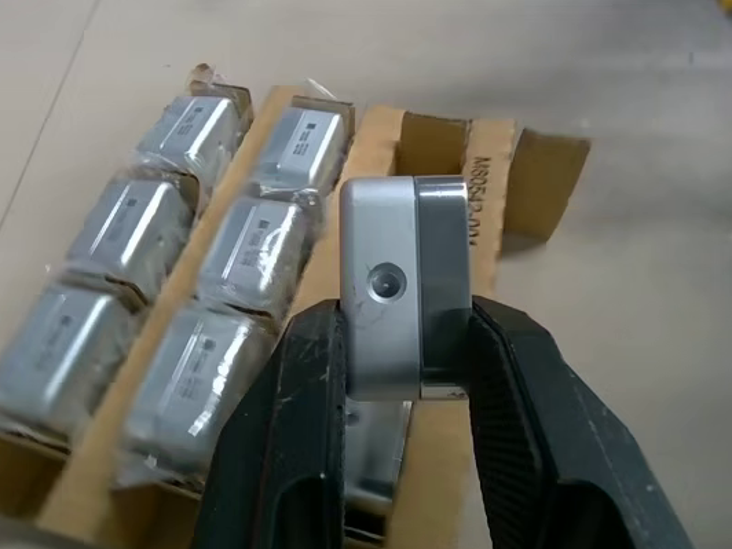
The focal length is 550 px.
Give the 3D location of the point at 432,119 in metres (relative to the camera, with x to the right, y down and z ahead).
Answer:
(0.026, -0.061, 0.216)

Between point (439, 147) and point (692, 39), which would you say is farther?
point (692, 39)

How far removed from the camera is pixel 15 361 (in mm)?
159

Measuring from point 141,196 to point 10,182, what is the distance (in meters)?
0.115

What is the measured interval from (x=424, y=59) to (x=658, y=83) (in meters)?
0.125

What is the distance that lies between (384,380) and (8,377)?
0.125 metres

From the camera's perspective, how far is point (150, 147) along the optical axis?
0.208m

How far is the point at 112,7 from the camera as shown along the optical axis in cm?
34.7

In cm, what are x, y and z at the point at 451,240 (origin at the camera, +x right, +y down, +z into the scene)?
(1.5, -0.6, 9.6)

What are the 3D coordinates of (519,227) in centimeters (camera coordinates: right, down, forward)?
(6.6, -2.0, 23.9)

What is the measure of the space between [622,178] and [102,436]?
23.7cm

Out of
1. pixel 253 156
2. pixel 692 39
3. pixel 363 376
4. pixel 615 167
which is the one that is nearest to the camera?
pixel 363 376

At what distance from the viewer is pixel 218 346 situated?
15.9 centimetres

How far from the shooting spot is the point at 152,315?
167 millimetres

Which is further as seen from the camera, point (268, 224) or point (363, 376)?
point (268, 224)

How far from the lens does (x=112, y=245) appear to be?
183mm

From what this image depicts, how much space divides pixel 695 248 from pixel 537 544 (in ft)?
0.691

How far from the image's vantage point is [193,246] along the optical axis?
7.20 inches

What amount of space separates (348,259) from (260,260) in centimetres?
8.5

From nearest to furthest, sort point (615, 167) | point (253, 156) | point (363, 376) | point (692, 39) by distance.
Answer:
point (363, 376) < point (253, 156) < point (615, 167) < point (692, 39)

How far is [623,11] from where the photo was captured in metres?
0.333

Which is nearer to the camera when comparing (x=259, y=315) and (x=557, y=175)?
(x=259, y=315)

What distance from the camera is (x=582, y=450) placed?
63 mm
